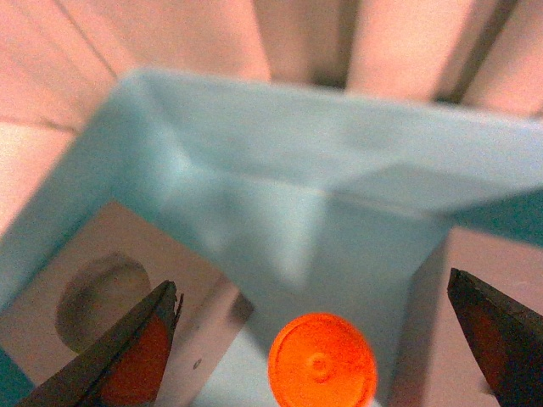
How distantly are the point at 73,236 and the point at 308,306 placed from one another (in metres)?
0.148

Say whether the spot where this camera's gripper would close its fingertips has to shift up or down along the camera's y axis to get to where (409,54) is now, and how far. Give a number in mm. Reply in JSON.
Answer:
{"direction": "up", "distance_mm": 95}

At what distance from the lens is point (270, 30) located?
188 millimetres

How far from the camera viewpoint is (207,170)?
28.7cm

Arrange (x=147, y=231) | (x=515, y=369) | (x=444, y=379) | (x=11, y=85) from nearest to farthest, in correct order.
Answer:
(x=515, y=369) → (x=444, y=379) → (x=147, y=231) → (x=11, y=85)

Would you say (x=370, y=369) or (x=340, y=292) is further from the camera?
(x=340, y=292)

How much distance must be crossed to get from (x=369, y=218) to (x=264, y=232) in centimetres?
7.9

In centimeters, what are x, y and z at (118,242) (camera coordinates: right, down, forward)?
(-8.0, 1.8, 17.5)

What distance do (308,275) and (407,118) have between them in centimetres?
12.1

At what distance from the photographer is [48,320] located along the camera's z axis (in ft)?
0.525

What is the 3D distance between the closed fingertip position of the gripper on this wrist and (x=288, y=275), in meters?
0.140

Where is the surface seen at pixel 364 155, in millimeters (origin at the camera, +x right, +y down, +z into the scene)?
(57, -32, 208)

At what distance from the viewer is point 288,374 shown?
5.34 inches

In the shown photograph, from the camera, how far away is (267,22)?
7.25 inches

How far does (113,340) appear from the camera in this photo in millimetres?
73

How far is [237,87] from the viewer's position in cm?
19.4

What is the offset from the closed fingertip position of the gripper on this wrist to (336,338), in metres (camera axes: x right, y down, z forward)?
(0.019, 0.032, 0.039)

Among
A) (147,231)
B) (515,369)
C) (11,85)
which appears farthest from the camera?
(11,85)

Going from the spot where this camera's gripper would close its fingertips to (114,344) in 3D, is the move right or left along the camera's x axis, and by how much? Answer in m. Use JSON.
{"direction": "left", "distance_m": 0.042}

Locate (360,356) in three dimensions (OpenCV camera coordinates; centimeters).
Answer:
(3.5, 6.0, 13.5)

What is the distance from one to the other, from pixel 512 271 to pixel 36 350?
8.44 inches

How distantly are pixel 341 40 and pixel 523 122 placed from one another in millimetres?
96

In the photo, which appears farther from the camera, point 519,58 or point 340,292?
point 340,292

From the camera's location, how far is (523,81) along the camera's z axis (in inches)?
6.14

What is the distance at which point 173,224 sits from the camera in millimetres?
270

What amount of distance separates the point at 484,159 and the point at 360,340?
0.383 feet

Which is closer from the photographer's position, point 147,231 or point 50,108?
point 147,231
